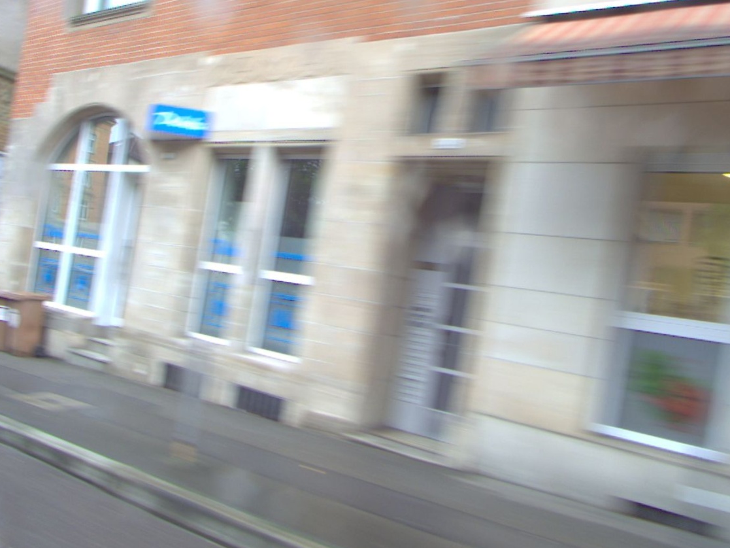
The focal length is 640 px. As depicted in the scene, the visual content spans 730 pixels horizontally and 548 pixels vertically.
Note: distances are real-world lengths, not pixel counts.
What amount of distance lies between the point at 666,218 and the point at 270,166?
518cm

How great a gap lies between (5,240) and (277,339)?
6.13 meters

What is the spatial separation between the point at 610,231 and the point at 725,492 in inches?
80.6

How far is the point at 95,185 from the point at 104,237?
3006 mm

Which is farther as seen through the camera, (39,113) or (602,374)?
(39,113)

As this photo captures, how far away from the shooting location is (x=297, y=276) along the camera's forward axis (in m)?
7.39

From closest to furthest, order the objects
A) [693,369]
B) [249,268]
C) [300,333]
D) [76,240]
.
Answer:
[693,369] → [300,333] → [249,268] → [76,240]

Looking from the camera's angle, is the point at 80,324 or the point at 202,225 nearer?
the point at 202,225

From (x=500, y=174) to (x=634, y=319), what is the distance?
1777 millimetres

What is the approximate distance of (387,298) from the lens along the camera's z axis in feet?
21.9

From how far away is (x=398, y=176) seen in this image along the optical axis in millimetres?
6668

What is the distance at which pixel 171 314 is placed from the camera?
8.21 m

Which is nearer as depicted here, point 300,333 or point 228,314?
point 300,333

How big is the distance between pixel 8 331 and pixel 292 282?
5.11 m

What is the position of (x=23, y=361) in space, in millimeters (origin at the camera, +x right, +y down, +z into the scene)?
(-4882, 1204, 8965)

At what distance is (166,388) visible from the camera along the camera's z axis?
8032mm

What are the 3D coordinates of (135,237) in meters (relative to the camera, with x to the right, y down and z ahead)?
(-3.57, -0.54, 9.93)

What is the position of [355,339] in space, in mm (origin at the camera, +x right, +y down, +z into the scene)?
(-110, 654, 6598)

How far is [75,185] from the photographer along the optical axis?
11667 millimetres

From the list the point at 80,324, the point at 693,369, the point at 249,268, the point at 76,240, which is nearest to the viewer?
the point at 693,369

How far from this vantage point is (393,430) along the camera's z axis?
7.18 meters

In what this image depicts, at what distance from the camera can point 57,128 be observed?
10363mm

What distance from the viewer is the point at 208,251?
836cm
